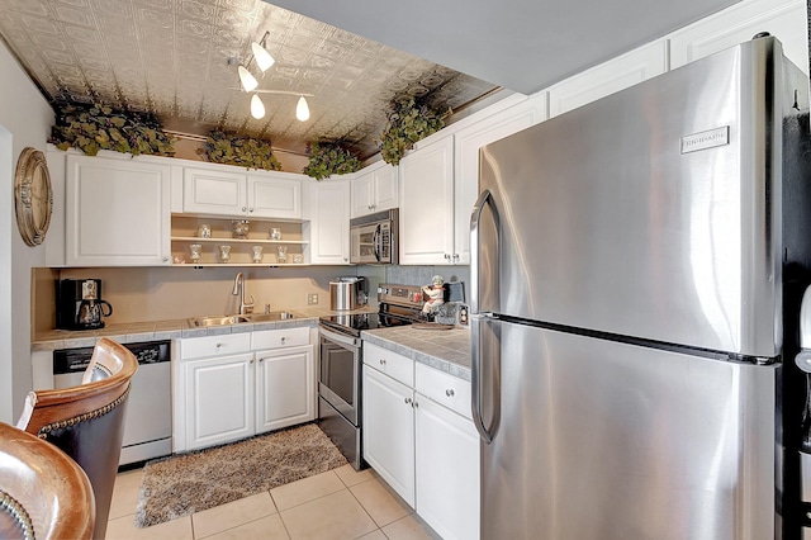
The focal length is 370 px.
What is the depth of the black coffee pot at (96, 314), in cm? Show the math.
Opposite edges: (76, 313), (112, 313)
True size ≈ 25.5 cm
Apparent size = 112 - 76 = 36 px
Distance from the camera = focal length · true size / apparent size = 370 · 25.5 / 36 = 262.1 cm
